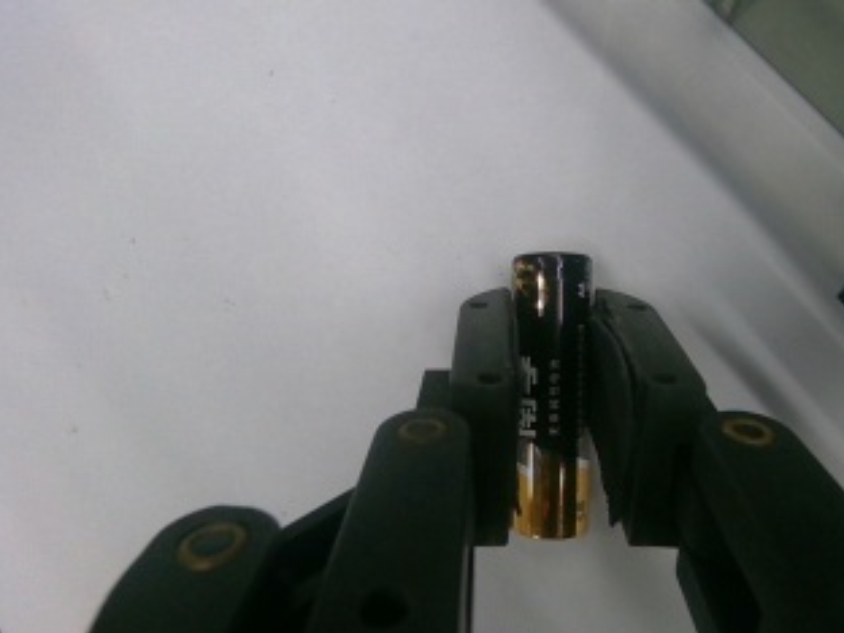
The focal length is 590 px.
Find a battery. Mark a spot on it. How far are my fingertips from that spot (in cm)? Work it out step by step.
Where the fingertips would meet: at (551, 358), depth ≈ 11.2 cm
Battery: at (550, 282), depth ≈ 9.1 cm
Ahead = object depth - fingertip depth = 9.1 - 11.2 = -2.1 cm
Right of the fingertips ≈ -0.2 cm
Down from the fingertips ≈ -1.3 cm
Distance = sqrt(ahead^2 + right^2 + down^2) = sqrt((-2.1)^2 + (-0.2)^2 + (-1.3)^2) = 2.5 cm
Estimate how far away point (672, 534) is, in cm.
7.8
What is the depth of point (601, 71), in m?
0.113
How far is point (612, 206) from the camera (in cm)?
11.2
